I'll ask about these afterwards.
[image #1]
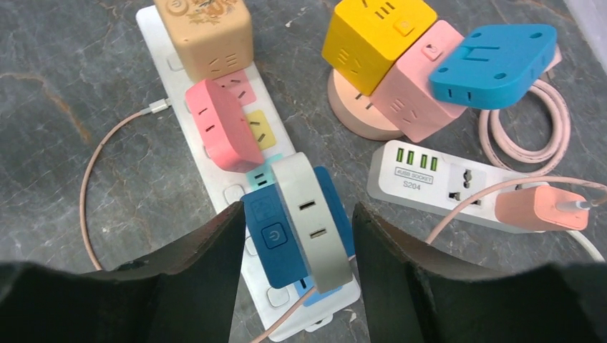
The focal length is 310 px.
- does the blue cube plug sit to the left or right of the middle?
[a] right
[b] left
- a
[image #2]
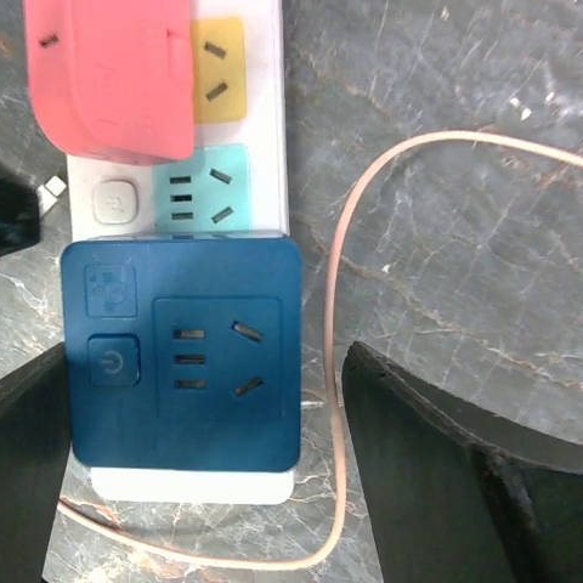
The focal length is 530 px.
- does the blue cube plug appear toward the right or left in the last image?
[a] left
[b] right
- a
